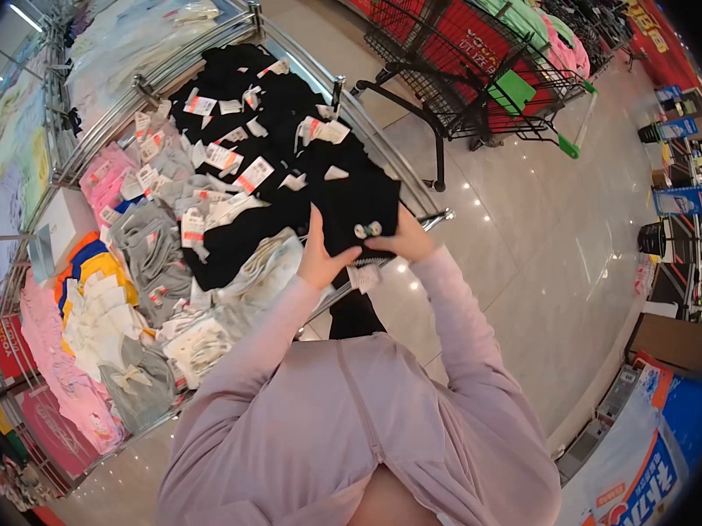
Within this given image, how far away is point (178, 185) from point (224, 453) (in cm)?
56.1

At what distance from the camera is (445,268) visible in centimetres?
36.4

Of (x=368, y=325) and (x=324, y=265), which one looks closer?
(x=324, y=265)

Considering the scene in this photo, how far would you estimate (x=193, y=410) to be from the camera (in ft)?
0.90

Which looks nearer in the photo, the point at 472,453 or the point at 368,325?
the point at 472,453

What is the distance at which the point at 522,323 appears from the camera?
1579 millimetres

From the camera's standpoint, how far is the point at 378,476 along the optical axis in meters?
0.18

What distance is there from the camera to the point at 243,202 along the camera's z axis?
1.717 ft

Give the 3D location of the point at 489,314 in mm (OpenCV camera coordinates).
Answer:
(877, 321, 1530)

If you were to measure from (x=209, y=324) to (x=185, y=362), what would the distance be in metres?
0.13

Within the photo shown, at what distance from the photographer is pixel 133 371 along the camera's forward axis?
1.623 feet

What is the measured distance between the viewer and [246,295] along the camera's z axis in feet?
1.75

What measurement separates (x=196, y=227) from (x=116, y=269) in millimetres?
277

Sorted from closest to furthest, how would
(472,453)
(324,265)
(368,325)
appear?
(472,453)
(324,265)
(368,325)

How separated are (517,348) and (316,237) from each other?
1864 mm

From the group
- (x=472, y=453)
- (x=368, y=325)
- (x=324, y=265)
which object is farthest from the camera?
(x=368, y=325)

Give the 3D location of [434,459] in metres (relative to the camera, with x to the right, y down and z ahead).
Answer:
(0.078, 0.177, 0.187)

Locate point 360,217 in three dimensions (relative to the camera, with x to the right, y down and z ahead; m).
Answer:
(0.021, -0.099, 0.586)

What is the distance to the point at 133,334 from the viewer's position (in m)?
0.48

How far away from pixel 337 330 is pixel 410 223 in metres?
0.50

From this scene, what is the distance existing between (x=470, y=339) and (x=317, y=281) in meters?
0.24

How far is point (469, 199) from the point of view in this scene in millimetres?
1489
